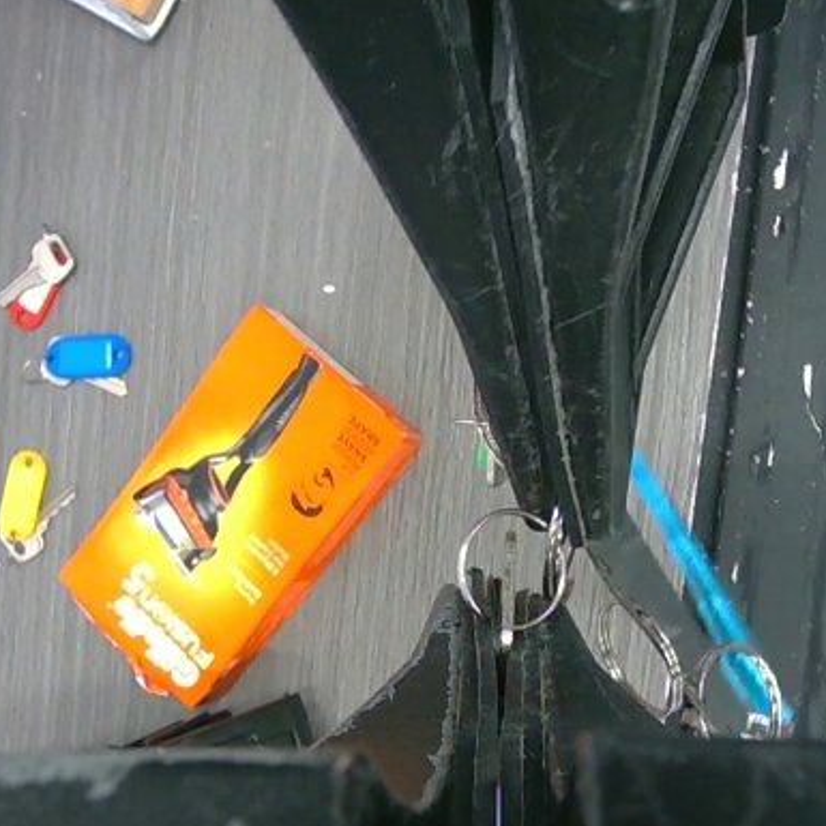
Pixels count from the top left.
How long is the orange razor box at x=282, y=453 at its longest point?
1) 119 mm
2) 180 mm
2) 180 mm
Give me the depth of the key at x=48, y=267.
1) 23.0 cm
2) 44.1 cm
2) 44.1 cm
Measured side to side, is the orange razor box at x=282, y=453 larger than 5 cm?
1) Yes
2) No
1) Yes
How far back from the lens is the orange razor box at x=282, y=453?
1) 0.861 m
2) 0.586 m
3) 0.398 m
3) 0.398 m
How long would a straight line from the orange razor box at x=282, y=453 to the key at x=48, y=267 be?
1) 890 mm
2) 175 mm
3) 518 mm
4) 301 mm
2) 175 mm
